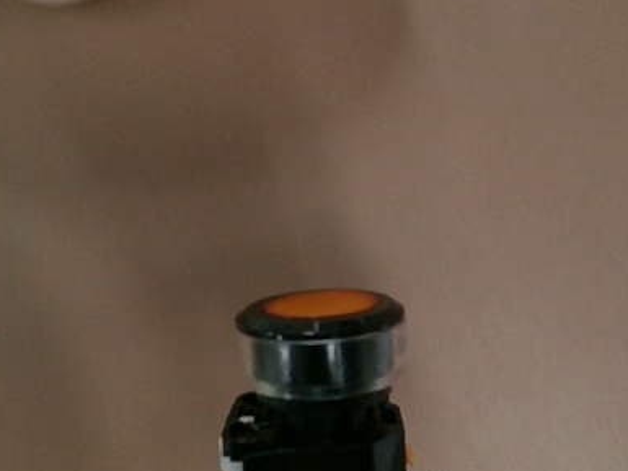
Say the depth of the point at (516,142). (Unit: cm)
Maybe 33.3 cm.
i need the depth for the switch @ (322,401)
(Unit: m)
I'd say 0.122 m.
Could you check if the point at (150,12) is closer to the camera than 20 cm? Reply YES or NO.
NO.
